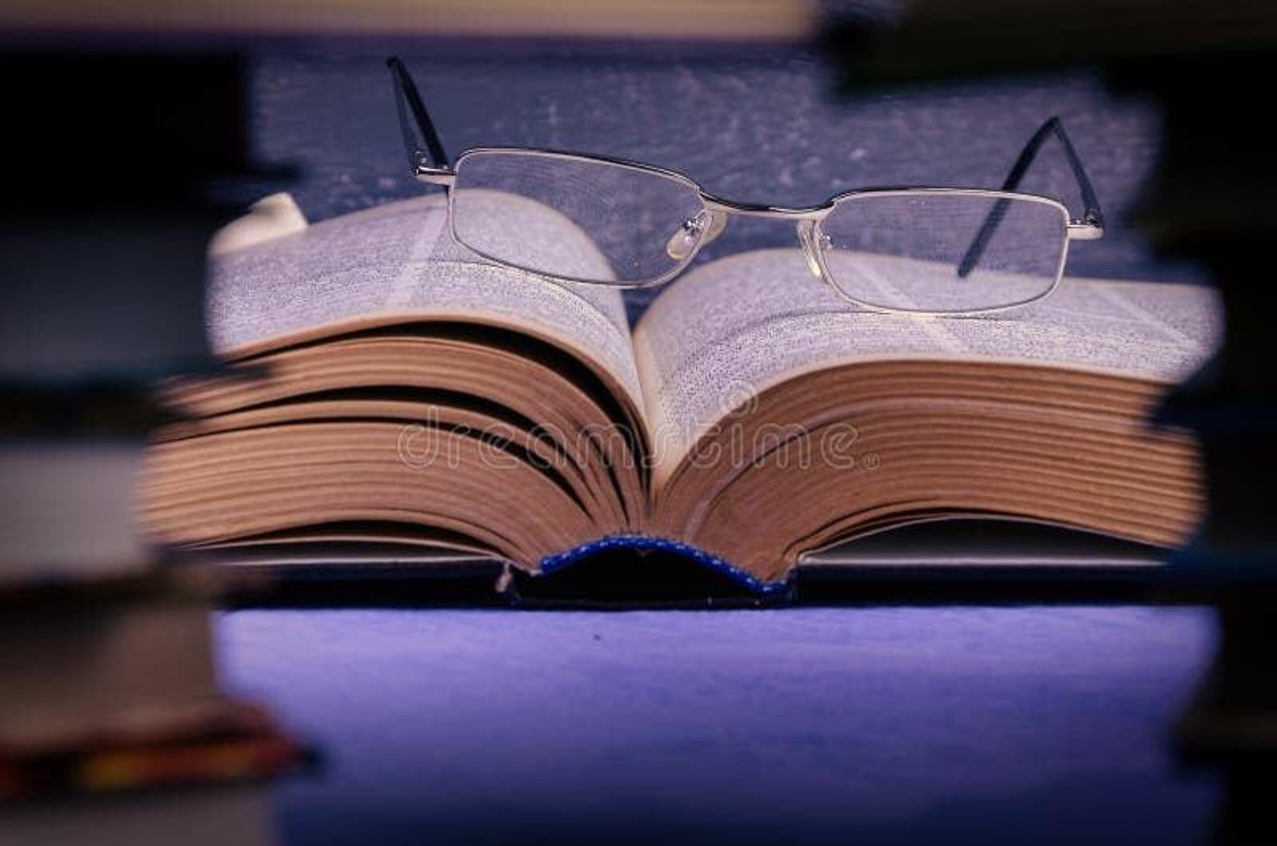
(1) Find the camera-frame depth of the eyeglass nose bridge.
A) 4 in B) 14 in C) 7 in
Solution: B
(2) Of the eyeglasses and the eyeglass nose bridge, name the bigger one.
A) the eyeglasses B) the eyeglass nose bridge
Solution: A
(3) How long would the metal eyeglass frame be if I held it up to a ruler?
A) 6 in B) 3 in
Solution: A
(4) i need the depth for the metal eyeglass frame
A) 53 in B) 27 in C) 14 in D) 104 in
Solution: C
